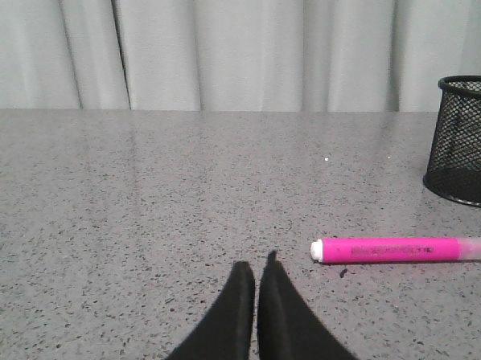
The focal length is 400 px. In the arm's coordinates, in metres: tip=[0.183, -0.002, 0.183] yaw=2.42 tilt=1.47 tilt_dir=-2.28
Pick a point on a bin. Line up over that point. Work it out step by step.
Bin: at (472, 141)
Going straight down, the gripper lands: below the image
Offset right in the image ≈ 0.177 m
Offset up in the image ≈ 0.215 m
Image right, in the arm's axes = (cos(yaw), sin(yaw)) = (cos(2.42), sin(2.42)) = (-0.751, 0.661)
Image up, in the arm's axes = (-sin(yaw), cos(yaw)) = (-0.661, -0.751)
Move = offset right · image right + offset up · image up = 0.177 · (-0.751, 0.661) + 0.215 · (-0.661, -0.751) = (-0.275, -0.044) m
Goal = tip + move = (0.183, -0.002) + (-0.275, -0.044) = (-0.092, -0.046) m
Distance to move = √((-0.275)² + (-0.044)²) = 0.278 m
Already lined up (within 0.02 m)? 0.278 ≥ 0.02, so no
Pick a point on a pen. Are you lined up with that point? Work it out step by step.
Pen: at (408, 250)
Going straight down, the gripper lands: below the image
Offset right in the image ≈ 0.097 m
Offset up in the image ≈ 0.123 m
Image right, in the arm's axes = (cos(yaw), sin(yaw)) = (cos(2.42), sin(2.42)) = (-0.751, 0.661)
Image up, in the arm's axes = (-sin(yaw), cos(yaw)) = (-0.661, -0.751)
Move = offset right · image right + offset up · image up = 0.097 · (-0.751, 0.661) + 0.123 · (-0.661, -0.751) = (-0.154, -0.028) m
Goal = tip + move = (0.183, -0.002) + (-0.154, -0.028) = (0.029, -0.030) m
Distance to move = √((-0.154)² + (-0.028)²) = 0.157 m
Lined up (within 0.02 m)? 0.157 ≥ 0.02, so no
